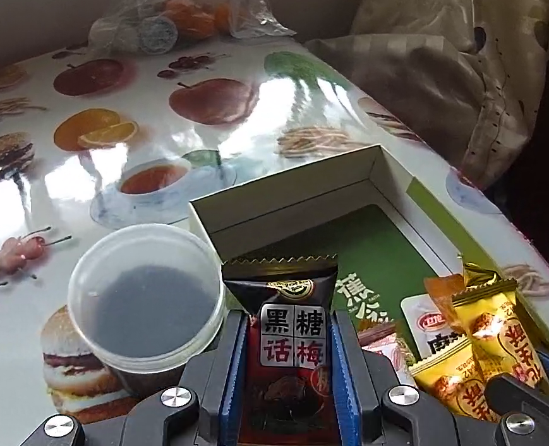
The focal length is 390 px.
- Could you figure out which of the point at (398, 300) and the point at (94, 383) is farther away? Reply in plain English.
- My answer is the point at (398, 300).
- What depth does the camera see the point at (93, 222) at? Use m. Reply in plain English.
- That's 0.248 metres.
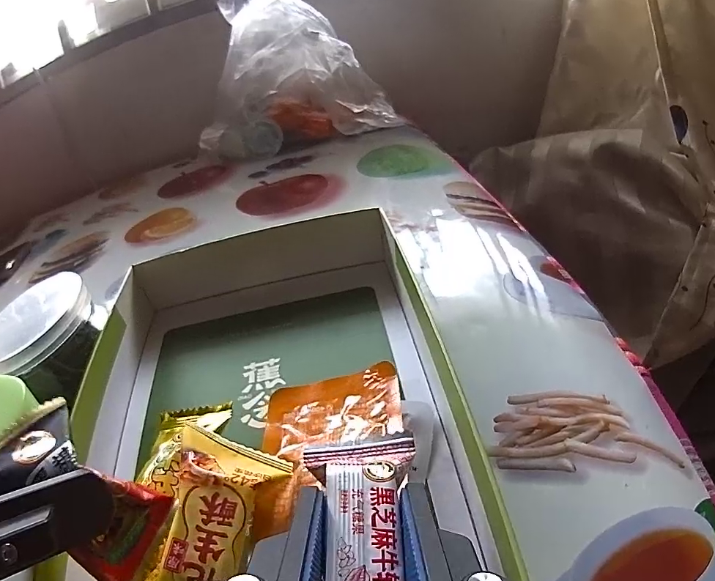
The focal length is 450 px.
- Could you figure out which of the point at (43, 445) and the point at (456, 258) is farther away? Reply in plain English.
- My answer is the point at (456, 258).
- What depth does the camera see the point at (519, 78) at? Use m. Reply in plain English.
- That's 0.596 metres.
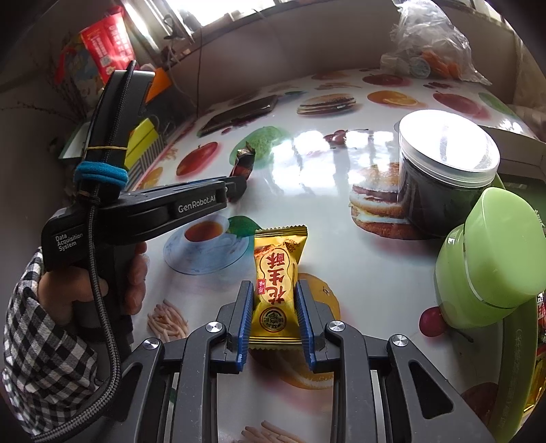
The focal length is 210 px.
- Could you figure out which of the point at (392, 110) and the point at (273, 359) is farther away? Reply in plain English.
- My answer is the point at (392, 110).
- What depth does the camera see the point at (216, 234) at? Use m. Reply in plain English.
- That's 0.191 metres.
